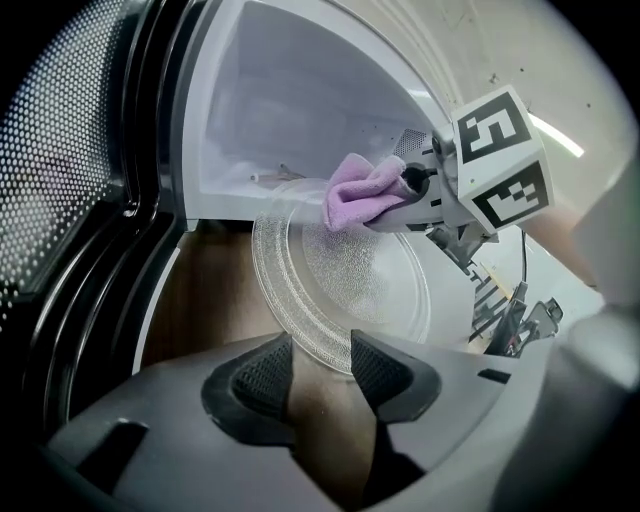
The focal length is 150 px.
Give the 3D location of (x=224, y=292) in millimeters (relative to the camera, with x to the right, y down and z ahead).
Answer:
(-79, 28, 112)

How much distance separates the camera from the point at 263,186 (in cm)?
18.9

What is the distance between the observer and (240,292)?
11.8 cm

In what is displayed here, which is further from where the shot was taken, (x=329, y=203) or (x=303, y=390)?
(x=329, y=203)

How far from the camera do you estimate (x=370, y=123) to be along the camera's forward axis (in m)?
0.26

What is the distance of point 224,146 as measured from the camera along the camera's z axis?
246 mm

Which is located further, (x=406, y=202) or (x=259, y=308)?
(x=406, y=202)

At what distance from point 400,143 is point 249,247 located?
0.30m

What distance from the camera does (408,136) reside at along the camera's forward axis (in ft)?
0.65

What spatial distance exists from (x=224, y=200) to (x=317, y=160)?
13.41 inches

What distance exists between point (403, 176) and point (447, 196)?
6.1 centimetres

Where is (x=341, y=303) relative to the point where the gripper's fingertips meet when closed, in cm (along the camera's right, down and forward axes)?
(1.3, -1.0, 3.2)

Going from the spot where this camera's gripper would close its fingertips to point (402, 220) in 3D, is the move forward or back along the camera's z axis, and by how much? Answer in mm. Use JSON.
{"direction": "forward", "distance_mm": 34}

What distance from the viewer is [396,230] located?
16.0 centimetres

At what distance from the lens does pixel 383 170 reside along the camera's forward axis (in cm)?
13.9

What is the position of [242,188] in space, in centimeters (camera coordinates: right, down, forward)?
(-9.0, -8.2, 15.6)

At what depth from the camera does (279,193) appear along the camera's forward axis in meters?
0.17

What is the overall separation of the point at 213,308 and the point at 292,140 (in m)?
0.41

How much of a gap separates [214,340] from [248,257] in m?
0.09

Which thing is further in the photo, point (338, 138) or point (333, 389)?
point (338, 138)

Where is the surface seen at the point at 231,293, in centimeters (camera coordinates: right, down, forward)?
(-7.4, 2.9, 11.4)

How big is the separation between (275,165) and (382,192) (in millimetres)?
265

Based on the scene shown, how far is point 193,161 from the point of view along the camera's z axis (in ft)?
0.31

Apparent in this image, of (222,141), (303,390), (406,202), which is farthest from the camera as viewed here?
(222,141)

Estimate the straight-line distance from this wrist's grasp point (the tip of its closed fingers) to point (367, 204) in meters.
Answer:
0.12

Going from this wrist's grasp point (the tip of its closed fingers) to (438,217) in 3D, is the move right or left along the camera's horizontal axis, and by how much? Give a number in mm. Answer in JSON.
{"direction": "right", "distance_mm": 99}

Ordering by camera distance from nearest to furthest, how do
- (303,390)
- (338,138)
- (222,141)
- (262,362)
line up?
(262,362) < (303,390) < (222,141) < (338,138)
